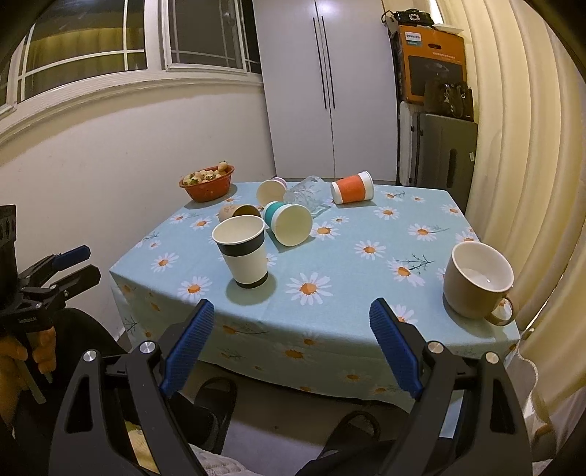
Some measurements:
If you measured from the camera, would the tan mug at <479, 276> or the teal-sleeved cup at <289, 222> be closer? tan mug
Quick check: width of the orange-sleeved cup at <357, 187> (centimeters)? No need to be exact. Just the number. 6
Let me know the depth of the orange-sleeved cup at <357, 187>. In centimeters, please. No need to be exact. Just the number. 49
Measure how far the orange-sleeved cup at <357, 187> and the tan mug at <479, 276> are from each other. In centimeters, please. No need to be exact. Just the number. 33
